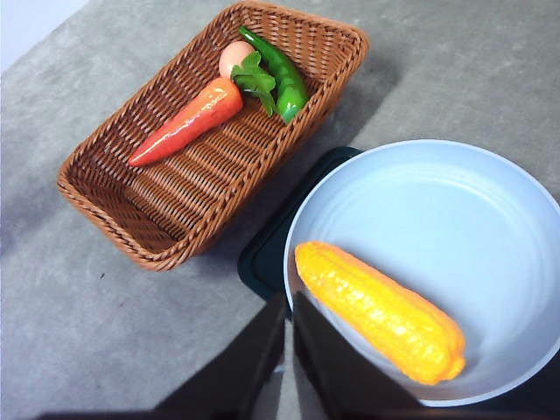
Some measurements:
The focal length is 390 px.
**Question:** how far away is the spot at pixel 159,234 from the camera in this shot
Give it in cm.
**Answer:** 36.4 cm.

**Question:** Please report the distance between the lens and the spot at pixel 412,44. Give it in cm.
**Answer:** 42.7 cm.

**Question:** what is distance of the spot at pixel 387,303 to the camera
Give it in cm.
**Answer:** 25.1 cm.

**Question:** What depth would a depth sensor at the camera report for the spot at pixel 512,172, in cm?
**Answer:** 29.1 cm.

